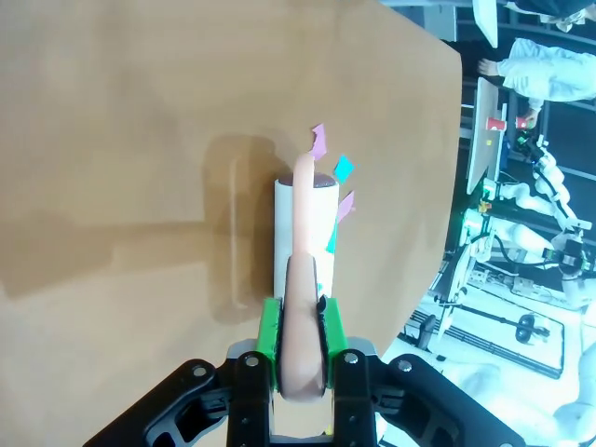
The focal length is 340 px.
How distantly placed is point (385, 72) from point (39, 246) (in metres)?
0.361

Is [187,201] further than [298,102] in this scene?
No

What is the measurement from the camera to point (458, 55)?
2.088 feet

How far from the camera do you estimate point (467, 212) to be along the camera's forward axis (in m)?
1.701

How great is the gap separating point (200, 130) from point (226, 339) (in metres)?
0.148

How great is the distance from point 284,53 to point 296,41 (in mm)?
17

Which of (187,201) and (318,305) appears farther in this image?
(187,201)

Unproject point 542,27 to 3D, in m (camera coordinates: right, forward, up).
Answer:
(3.016, 2.791, 2.477)

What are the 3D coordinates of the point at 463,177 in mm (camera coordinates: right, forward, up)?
(942, 1742, 292)

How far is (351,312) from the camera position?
418 millimetres

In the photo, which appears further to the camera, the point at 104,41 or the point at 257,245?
the point at 257,245

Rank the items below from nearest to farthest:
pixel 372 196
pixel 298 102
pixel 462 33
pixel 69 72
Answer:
pixel 69 72 < pixel 298 102 < pixel 372 196 < pixel 462 33

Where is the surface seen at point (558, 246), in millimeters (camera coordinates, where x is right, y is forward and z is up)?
(679, 691, -45)

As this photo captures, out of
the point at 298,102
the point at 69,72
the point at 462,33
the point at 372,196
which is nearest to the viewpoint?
the point at 69,72

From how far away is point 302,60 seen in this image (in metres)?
0.230

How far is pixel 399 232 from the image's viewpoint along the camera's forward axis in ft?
1.635

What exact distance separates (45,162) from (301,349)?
134 millimetres

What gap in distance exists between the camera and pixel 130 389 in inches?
6.78

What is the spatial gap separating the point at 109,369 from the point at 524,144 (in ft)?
6.553

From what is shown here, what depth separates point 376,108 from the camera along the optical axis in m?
0.344

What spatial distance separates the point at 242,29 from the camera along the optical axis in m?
0.180

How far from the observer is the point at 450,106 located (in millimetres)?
624

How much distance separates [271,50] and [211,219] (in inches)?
4.67
